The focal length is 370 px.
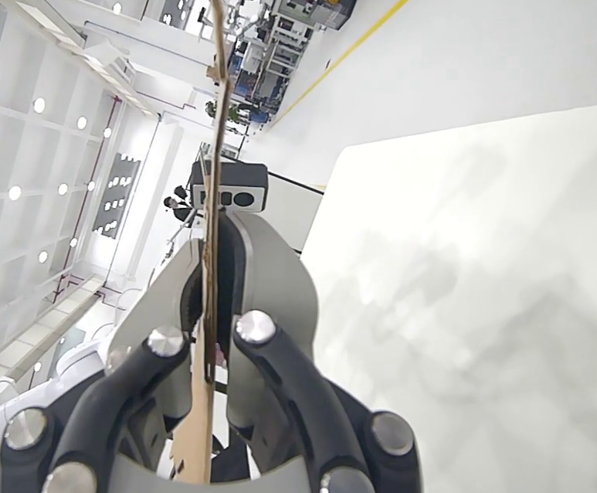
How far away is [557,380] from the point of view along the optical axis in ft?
0.756

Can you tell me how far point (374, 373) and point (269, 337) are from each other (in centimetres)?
35.0

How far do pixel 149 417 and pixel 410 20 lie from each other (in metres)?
2.778

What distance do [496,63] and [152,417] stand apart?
1.724 metres

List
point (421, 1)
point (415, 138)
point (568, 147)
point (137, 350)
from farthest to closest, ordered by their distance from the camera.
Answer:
point (421, 1)
point (415, 138)
point (568, 147)
point (137, 350)

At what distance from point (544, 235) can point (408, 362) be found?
15.8cm

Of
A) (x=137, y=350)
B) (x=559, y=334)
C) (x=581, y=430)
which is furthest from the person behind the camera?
(x=559, y=334)

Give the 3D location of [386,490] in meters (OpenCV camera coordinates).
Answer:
(0.016, 0.043, 0.068)

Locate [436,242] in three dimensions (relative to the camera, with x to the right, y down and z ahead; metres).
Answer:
(0.129, -0.005, 0.377)

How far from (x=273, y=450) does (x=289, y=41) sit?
5.876m

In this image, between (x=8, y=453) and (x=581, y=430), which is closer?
(x=8, y=453)

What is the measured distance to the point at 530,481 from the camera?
22.3 centimetres

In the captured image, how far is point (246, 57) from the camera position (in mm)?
5413

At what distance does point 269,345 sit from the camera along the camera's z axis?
0.080 m

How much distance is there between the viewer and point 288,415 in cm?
7.5

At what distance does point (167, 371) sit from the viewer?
3.00 inches

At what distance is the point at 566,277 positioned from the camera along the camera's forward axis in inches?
9.67

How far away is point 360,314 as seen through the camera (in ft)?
1.540

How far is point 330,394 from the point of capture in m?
0.076

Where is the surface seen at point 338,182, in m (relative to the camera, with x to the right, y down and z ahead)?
(0.069, -0.117, 0.687)

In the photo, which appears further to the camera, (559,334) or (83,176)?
(83,176)

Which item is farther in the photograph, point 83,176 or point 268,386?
point 83,176

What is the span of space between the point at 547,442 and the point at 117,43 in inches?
230.10
